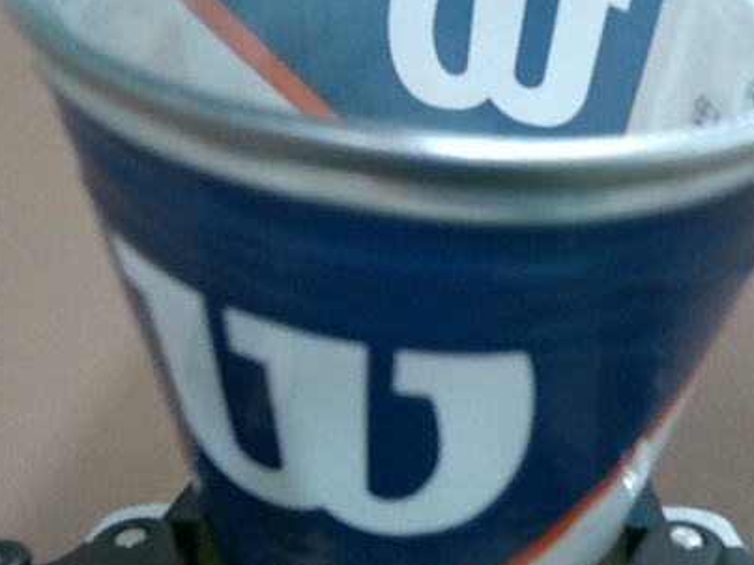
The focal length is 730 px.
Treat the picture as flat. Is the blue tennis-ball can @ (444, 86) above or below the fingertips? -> Above.
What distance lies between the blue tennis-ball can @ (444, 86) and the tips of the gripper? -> 9.0 cm.
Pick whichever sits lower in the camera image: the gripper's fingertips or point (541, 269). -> The gripper's fingertips.
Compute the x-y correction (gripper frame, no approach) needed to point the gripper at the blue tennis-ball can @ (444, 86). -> 0.4 cm to the right, then 9.0 cm up.
